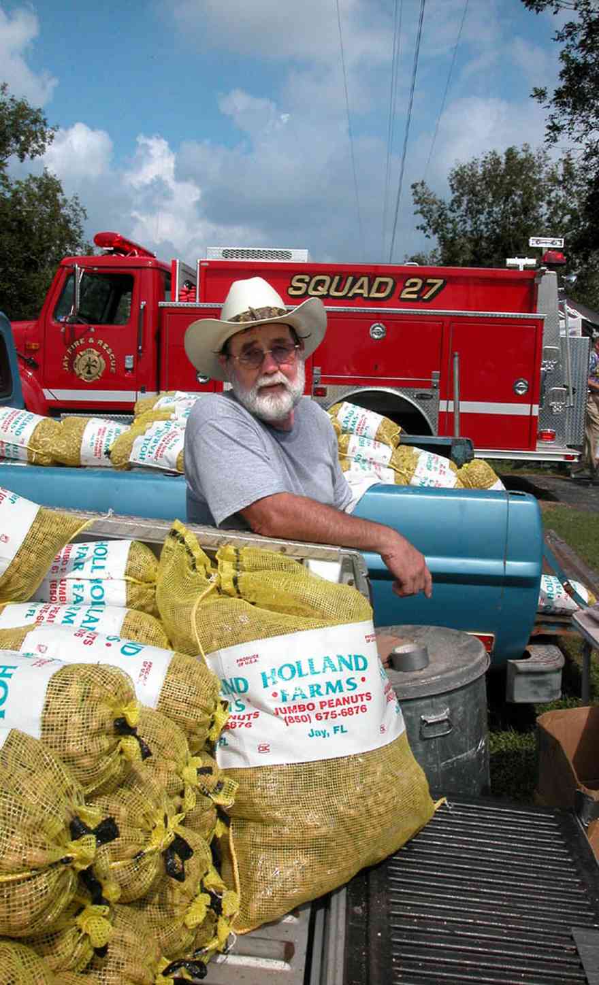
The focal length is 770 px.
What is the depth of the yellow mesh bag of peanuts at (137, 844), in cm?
134.7
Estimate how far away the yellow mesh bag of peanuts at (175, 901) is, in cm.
143.4
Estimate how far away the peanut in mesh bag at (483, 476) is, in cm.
483.6
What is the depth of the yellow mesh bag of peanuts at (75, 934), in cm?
122.4
